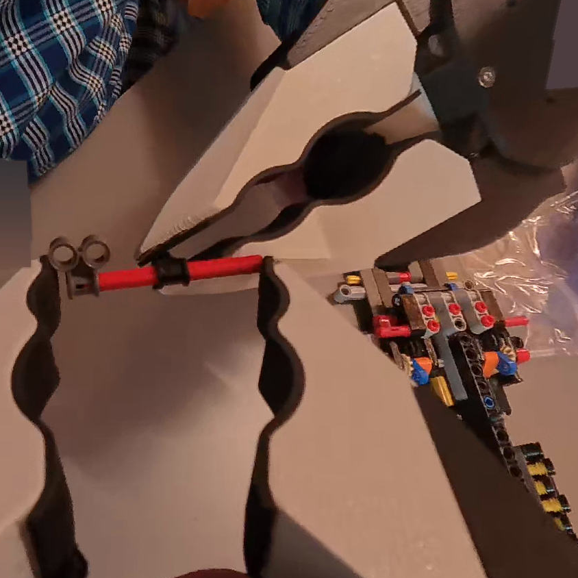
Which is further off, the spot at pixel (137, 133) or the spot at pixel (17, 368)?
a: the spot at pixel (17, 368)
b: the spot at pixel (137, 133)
b
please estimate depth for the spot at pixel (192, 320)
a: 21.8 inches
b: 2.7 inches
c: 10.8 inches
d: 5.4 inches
c
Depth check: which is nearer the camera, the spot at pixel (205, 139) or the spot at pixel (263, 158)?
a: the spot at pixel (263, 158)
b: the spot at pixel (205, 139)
a
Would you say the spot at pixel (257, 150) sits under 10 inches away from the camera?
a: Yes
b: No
a
